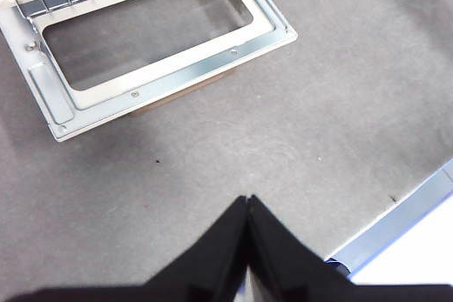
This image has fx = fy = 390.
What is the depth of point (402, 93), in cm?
52.7
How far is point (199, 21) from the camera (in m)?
0.51
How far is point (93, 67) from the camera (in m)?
0.46
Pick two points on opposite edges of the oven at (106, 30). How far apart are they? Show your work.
Physical size: about 31.7 cm
Opposite edges: (1, 30), (294, 30)
Size in the image = 294 - 1 = 293 px
